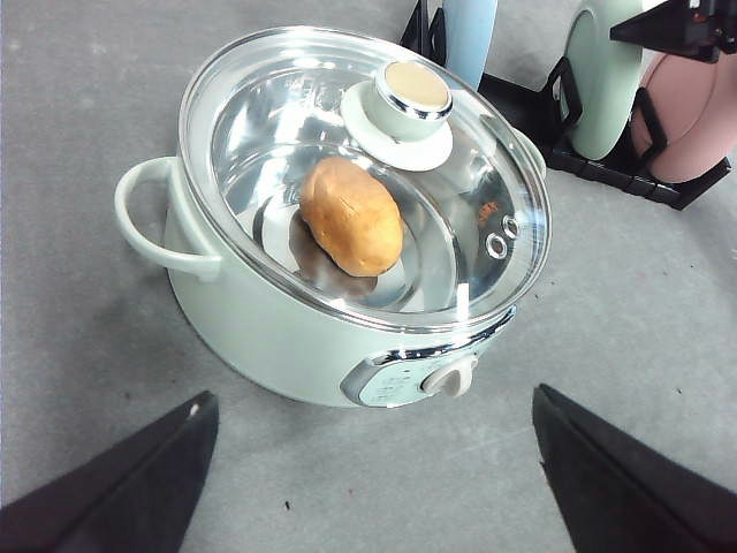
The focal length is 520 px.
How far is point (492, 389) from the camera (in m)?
0.441
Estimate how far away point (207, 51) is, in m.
0.539
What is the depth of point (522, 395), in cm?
44.9
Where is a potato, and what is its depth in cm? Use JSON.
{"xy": [351, 216], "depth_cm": 35.3}
